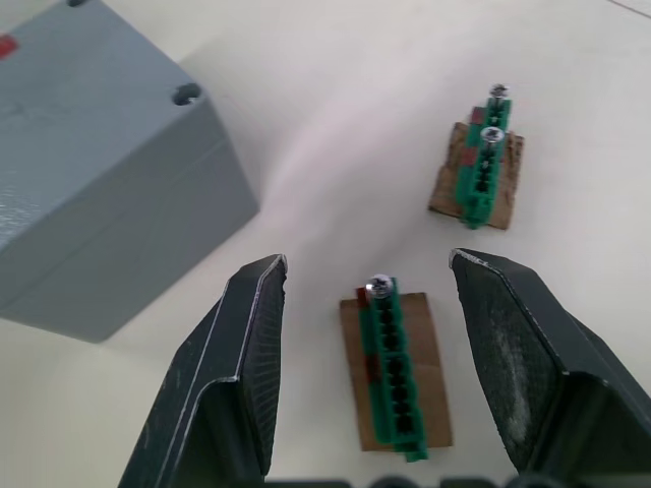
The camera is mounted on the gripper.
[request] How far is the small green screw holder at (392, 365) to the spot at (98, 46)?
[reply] Straight line: 0.120 m.
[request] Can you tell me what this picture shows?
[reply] A dark two-fingered gripper is held over a pale surface with green strips with screws resting on brown cardboard pieces, next to a grey box.
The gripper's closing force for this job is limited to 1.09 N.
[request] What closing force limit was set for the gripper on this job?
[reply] 1.09 N
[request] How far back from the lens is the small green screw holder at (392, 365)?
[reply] It's roughly 0.105 m from the lens.
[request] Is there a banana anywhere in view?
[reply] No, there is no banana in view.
